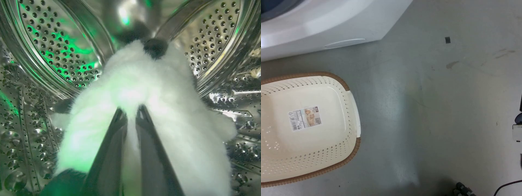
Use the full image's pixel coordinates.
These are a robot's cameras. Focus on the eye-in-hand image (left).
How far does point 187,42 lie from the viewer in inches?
12.23

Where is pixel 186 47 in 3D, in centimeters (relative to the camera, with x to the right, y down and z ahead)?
(13.6, -12.4, 31.6)

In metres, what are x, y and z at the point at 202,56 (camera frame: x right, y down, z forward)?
(0.175, -0.100, 0.313)

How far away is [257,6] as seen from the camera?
0.745ft

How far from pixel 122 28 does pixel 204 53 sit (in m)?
0.204

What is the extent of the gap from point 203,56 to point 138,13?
18.3cm

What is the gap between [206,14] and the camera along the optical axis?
0.271 meters

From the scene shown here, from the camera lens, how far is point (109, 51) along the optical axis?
0.306 m

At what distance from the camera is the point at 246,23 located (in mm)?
250

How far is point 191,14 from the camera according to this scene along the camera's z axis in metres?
0.279

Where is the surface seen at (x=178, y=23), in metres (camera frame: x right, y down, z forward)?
(0.107, -0.169, 0.289)

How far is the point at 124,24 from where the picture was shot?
10.84 inches

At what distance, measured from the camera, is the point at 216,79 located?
30.3cm

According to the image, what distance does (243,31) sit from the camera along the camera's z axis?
257 millimetres
